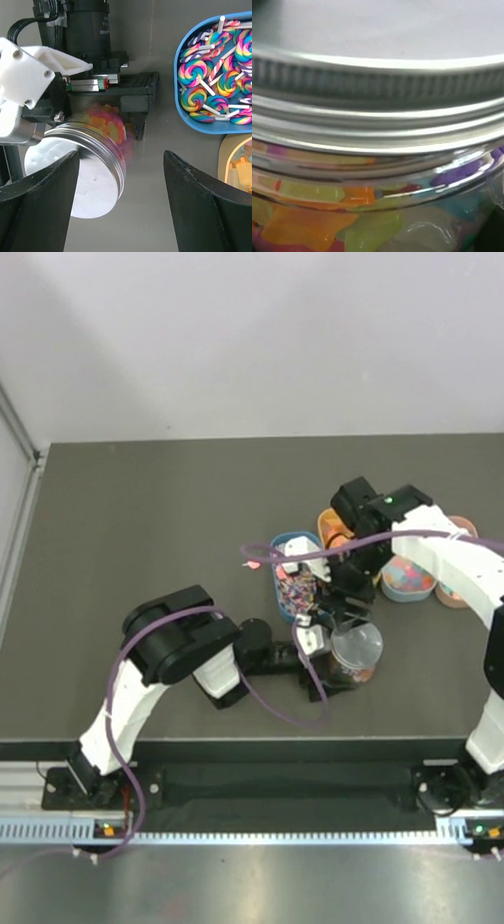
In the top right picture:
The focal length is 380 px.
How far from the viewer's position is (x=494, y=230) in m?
0.117

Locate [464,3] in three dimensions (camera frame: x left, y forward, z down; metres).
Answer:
(-0.012, 0.052, -0.016)

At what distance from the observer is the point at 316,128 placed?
0.156ft

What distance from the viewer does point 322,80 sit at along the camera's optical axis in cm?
4.4

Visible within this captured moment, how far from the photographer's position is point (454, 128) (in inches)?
1.93

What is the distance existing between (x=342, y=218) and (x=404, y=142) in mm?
26

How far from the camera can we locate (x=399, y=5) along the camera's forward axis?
5.2 cm

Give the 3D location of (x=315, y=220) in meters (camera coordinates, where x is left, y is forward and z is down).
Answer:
(0.012, 0.070, 0.018)

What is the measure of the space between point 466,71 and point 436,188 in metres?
0.023

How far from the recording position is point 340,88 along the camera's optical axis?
45 millimetres

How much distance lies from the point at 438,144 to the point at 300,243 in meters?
0.043

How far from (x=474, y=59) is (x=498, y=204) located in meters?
0.084

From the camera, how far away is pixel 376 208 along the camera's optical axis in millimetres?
64

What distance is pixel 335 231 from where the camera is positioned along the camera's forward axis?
0.240 feet

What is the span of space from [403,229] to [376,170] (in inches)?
1.09

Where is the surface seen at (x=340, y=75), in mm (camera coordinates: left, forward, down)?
(4, 44, -6)

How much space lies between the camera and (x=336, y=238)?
0.075 meters

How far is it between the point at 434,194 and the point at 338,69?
2.9 cm
